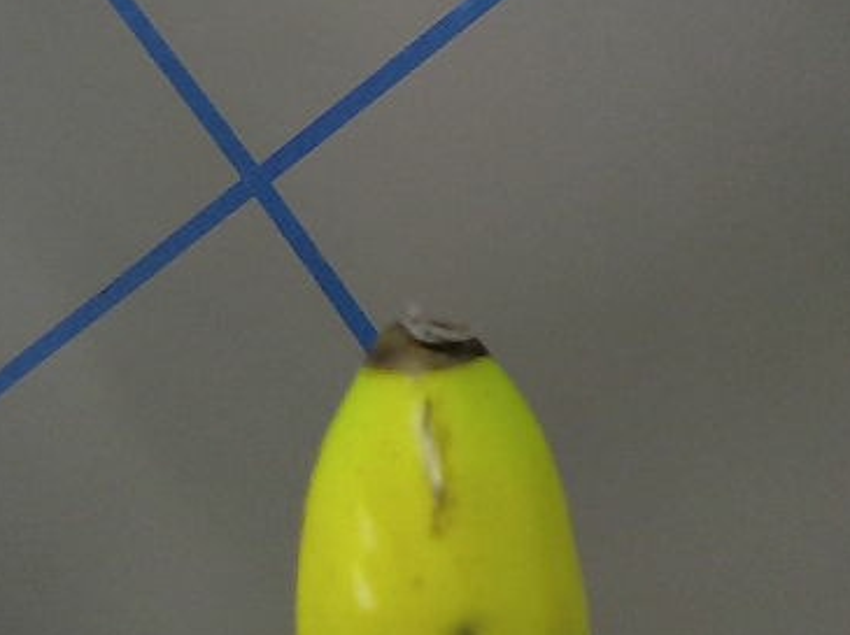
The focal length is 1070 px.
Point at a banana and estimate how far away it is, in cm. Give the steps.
Pixel: (438, 571)
Edge pixels: (303, 518), (569, 518)
Size in the image = 569 - 303 = 266 px
Physical size: about 3.6 cm
Depth = focal length * physical size / size in the image = 1070 * 3.6 / 266 = 14.5 cm
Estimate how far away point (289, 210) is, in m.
0.492
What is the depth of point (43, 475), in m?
0.529
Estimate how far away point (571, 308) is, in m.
0.462
